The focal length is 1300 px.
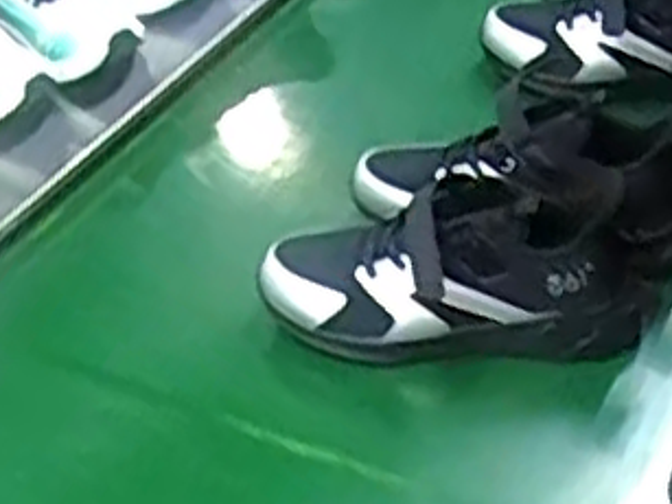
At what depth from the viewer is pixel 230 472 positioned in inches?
32.69

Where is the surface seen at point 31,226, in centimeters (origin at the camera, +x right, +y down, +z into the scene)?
(-25.0, -2.0, 110.5)

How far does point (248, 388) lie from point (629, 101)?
41.8 cm

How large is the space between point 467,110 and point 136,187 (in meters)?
0.31

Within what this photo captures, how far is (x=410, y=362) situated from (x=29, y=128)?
418 mm

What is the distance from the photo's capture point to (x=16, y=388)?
91.6cm

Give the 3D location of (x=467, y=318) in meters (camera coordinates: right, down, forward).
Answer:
(0.088, 0.045, 0.868)

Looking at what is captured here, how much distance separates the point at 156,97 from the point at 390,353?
434 mm

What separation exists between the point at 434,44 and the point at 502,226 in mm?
447

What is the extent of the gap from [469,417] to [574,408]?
0.258ft

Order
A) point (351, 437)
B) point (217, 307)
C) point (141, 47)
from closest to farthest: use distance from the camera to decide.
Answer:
1. point (351, 437)
2. point (217, 307)
3. point (141, 47)

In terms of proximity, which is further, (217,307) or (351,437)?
(217,307)

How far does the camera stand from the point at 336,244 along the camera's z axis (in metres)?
0.91

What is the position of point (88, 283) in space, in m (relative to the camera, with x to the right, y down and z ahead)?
(-0.184, 0.024, 0.996)

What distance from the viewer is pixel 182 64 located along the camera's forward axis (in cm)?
123.0

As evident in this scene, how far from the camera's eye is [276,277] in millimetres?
911

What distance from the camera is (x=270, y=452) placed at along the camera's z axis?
84.2 centimetres

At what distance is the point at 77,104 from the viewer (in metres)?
1.15

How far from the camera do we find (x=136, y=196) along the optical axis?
109.0 cm

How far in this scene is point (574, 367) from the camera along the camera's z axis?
87.9cm

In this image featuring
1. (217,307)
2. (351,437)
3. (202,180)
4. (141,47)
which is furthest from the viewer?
(141,47)

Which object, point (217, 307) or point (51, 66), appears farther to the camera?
point (51, 66)
